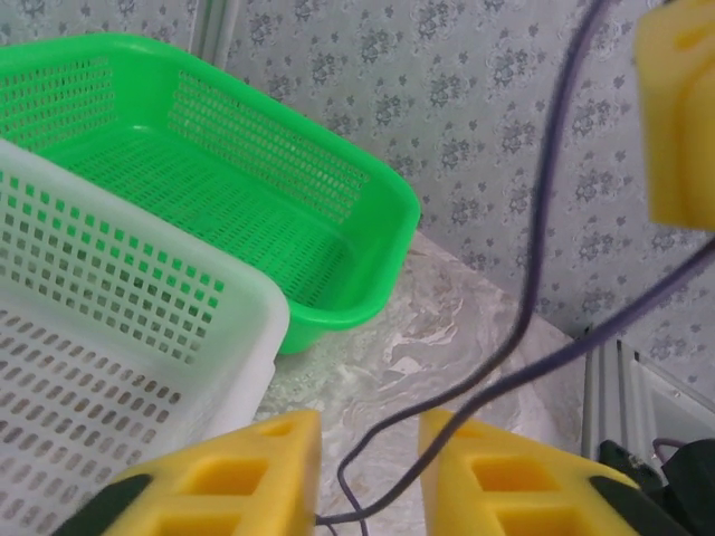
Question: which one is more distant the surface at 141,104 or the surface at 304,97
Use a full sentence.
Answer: As for the surface at 141,104 and the surface at 304,97, the farther away is the surface at 304,97.

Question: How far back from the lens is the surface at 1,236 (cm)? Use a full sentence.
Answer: Measured from the camera, the surface at 1,236 is 29.5 centimeters away.

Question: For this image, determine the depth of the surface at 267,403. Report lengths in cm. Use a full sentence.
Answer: Seen from the camera, the surface at 267,403 lies at a depth of 34.5 centimeters.

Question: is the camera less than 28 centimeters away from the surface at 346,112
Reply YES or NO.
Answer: NO.

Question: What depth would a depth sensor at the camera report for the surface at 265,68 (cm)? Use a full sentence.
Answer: From the lens, the surface at 265,68 is about 68.3 centimeters away.

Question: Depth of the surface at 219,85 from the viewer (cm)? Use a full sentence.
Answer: From the viewpoint of this photo, the surface at 219,85 is 48.7 centimeters away.

